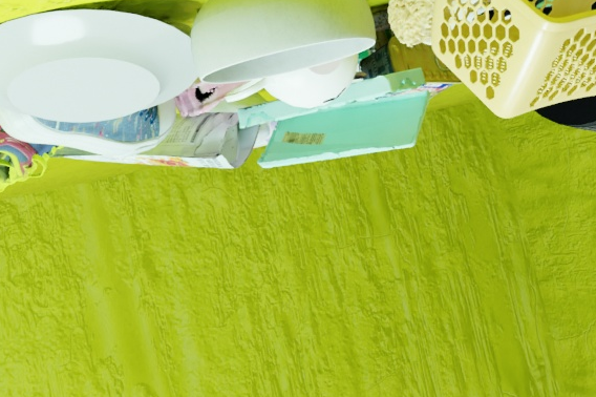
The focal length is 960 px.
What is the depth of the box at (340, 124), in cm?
93.2
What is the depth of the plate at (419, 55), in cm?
115.8
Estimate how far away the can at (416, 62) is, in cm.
99.5
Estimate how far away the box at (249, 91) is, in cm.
99.8
